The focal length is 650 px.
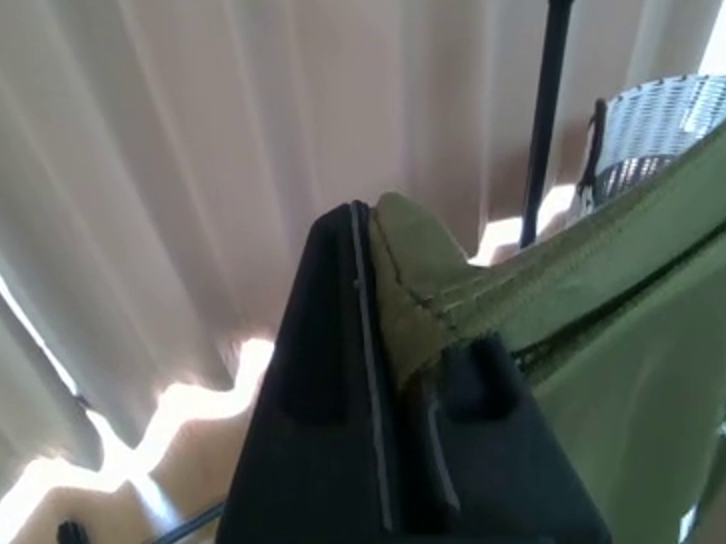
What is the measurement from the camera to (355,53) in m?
0.879

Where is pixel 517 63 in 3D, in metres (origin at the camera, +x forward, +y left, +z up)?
(1.068, -0.251, 0.344)

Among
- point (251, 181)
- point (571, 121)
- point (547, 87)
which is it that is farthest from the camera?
point (571, 121)

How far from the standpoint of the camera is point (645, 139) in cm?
103.7

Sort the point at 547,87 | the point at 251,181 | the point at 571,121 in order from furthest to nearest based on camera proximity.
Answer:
the point at 571,121, the point at 251,181, the point at 547,87

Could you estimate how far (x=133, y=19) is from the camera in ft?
2.263

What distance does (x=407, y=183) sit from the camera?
109.9 cm

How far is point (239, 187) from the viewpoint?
90.1 cm

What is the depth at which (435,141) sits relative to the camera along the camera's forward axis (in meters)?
1.074

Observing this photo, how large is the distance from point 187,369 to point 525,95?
74.5cm

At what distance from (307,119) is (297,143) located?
0.038 meters

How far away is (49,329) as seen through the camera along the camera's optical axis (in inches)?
33.96

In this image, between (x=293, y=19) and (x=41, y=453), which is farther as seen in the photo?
(x=41, y=453)

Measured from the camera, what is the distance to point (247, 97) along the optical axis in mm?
816

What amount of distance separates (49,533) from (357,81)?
2.815 ft

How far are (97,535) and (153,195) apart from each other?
57.8 centimetres

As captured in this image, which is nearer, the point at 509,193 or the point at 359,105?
the point at 359,105

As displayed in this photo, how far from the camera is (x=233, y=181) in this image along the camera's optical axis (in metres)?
0.888

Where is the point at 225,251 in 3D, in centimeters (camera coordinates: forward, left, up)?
(97.0, 21.0, 3.3)

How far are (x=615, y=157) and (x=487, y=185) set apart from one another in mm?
247

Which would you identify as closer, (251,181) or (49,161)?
(49,161)

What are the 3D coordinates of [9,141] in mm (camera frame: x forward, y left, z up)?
(696, 398, 148)

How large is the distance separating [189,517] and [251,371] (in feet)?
0.882
